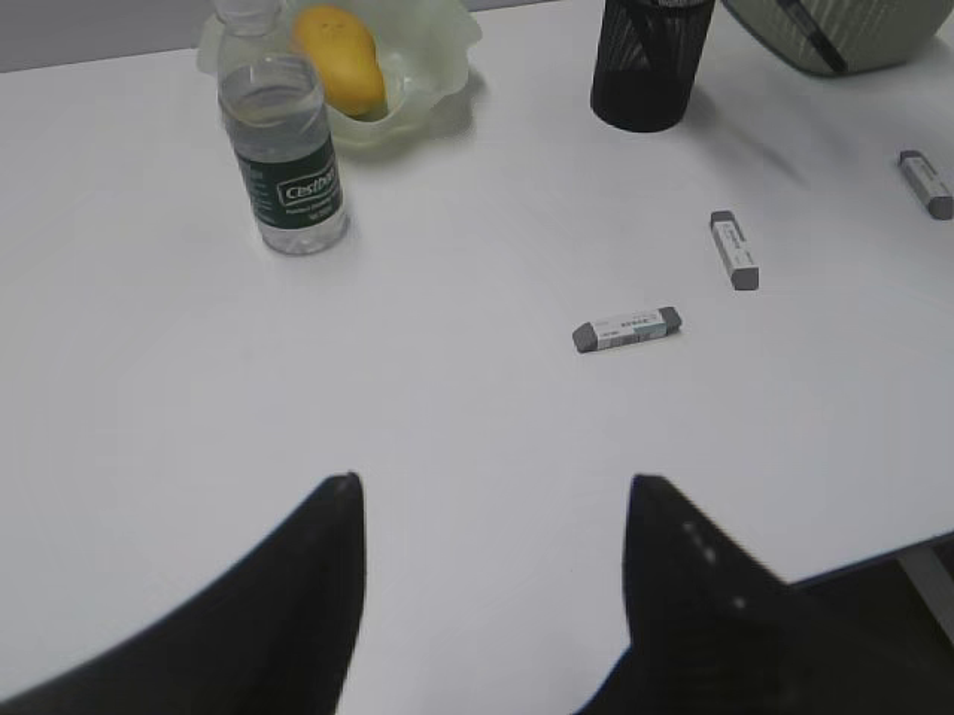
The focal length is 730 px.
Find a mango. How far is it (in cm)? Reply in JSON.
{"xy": [336, 40], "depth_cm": 55.8}
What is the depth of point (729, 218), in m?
0.501
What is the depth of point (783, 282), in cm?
47.6
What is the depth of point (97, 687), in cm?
6.4
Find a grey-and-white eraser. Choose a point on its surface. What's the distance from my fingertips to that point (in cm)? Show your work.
Where the fingertips would meet: pixel (491, 524), depth ~ 12.0 cm
Grey-and-white eraser: pixel (644, 326), depth ~ 43.7 cm
Forward = object depth - fingertip depth = 43.7 - 12.0 = 31.7 cm
Right of the fingertips ~ 9.7 cm
Down from the fingertips ~ -3.5 cm
Total distance = sqrt(forward**2 + right**2 + down**2) = sqrt(31.7**2 + 9.7**2 + (-3.5)**2) = 33.3 cm
